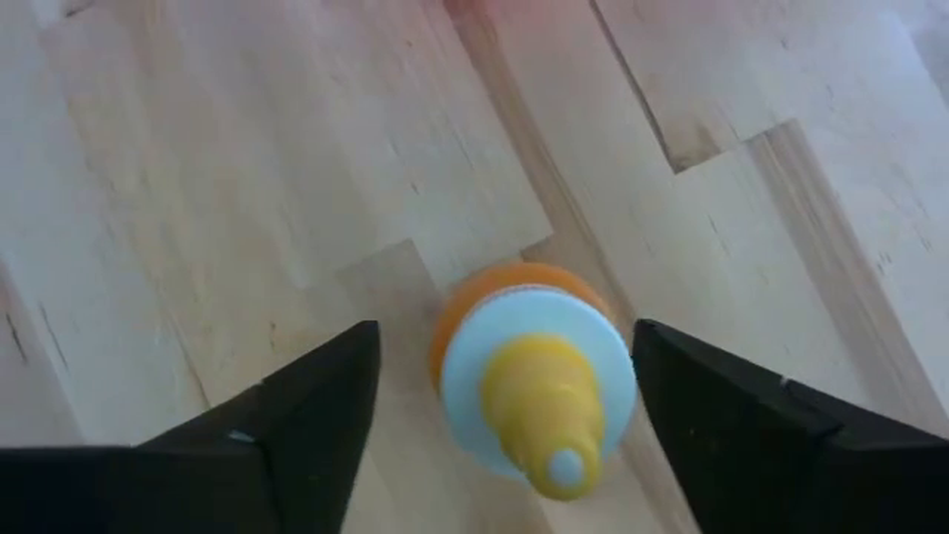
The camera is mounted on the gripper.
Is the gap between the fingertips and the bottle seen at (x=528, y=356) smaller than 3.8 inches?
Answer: yes
